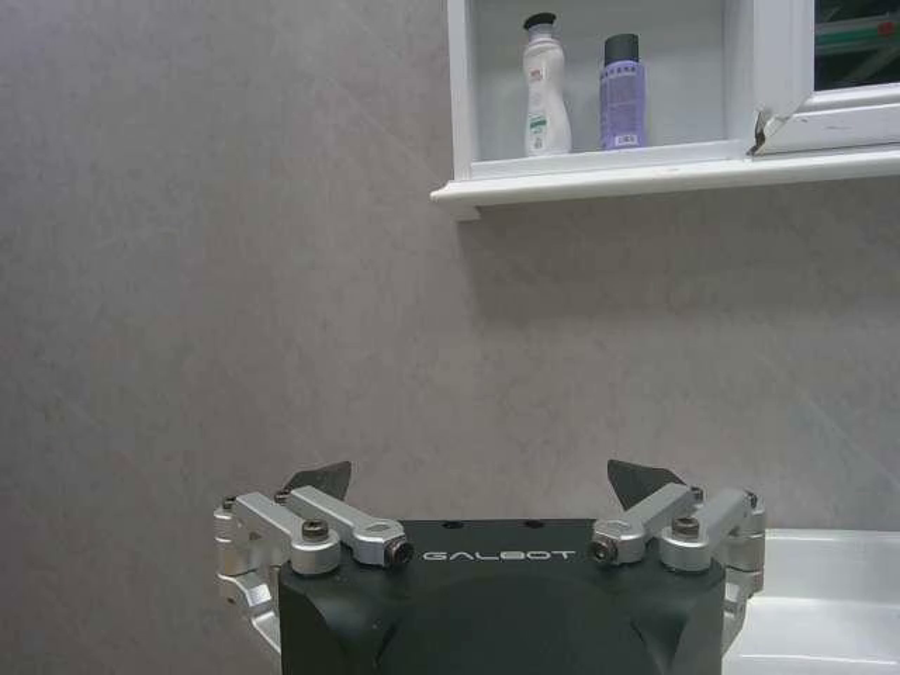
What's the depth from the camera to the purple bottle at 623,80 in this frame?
549 millimetres

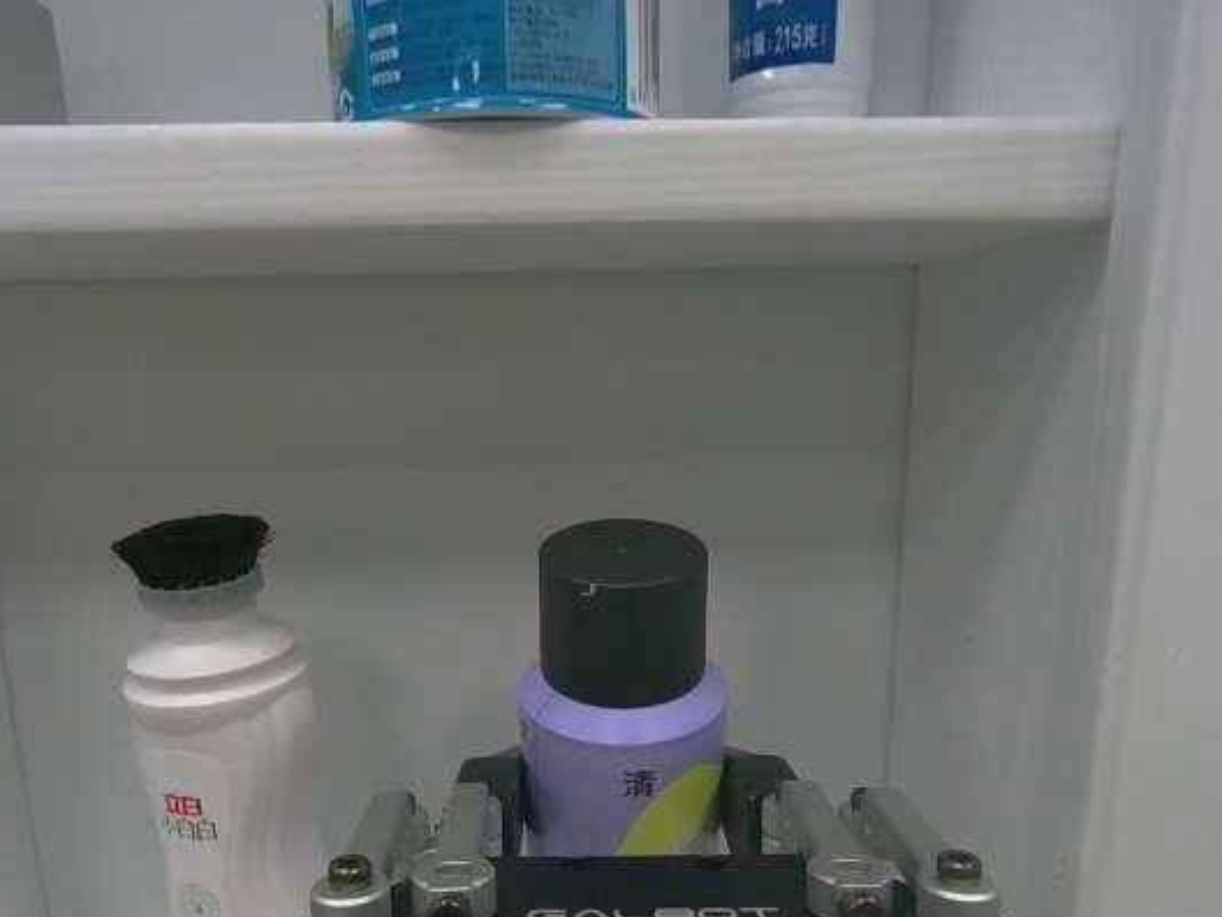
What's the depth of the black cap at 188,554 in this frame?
197 millimetres

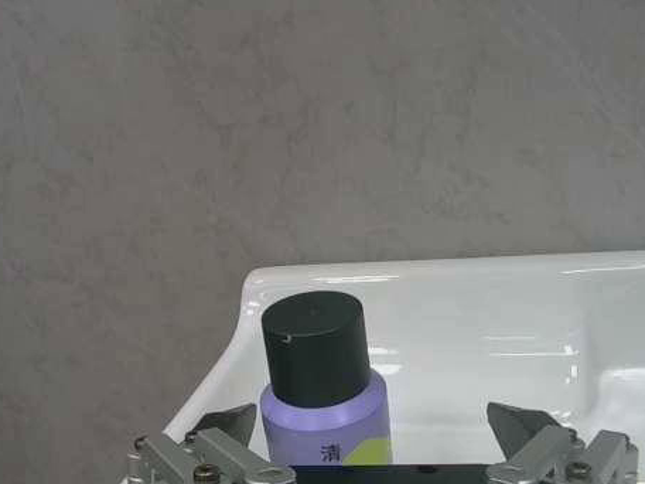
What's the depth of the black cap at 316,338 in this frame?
172 millimetres

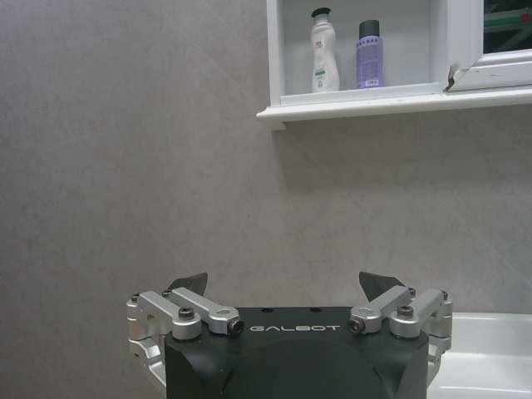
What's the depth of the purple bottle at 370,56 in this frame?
551 millimetres

